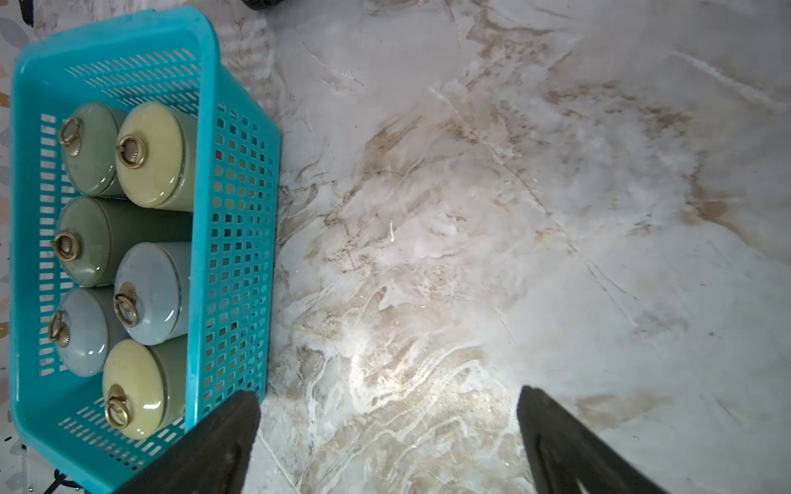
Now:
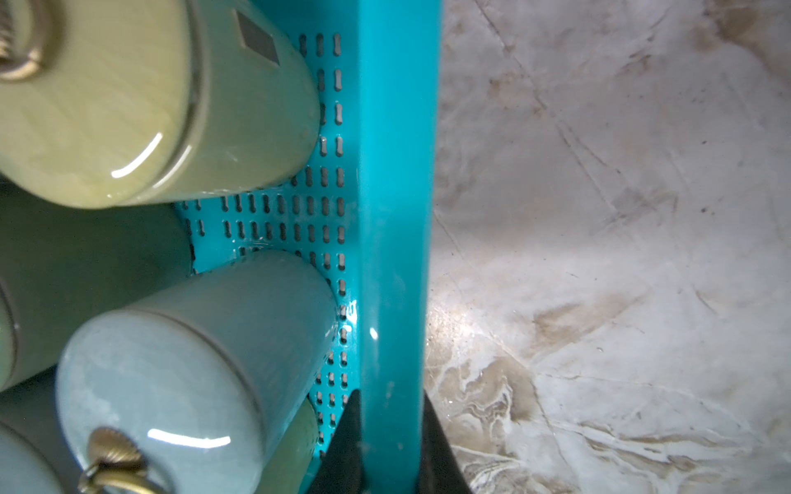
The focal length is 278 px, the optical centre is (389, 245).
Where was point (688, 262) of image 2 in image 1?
[705, 373]
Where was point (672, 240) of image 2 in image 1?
[688, 354]
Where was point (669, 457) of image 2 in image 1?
out of view
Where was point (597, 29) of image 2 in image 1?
[609, 206]
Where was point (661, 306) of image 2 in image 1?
[687, 407]
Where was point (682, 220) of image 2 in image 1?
[694, 339]
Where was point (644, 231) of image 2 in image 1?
[662, 344]
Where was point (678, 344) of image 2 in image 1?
[709, 444]
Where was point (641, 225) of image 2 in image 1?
[659, 339]
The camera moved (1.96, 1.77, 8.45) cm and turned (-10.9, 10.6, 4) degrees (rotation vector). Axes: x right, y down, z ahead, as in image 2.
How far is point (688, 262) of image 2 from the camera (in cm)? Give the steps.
In image 1: (705, 373)
Lens distortion: small, but non-square pixels can throw off triangulation
Depth ≈ 14.0 cm
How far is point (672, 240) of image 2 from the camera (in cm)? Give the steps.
In image 1: (688, 354)
Lens distortion: small
Without the rotation = (688, 354) rotated by (10.9, -10.6, -4) degrees = (589, 270)
Parallax in x = 589 - 672 = -83 px
Pixels from centre = 589 - 389 = 200 px
Depth = (focal length · move right - pixels from centre · move ahead) / parallax = (278 · 1.96 - 200 · 8.45) / (-83) = (544.88 - 1690) / (-83) = -1145.12 / (-83) = 13.8 cm
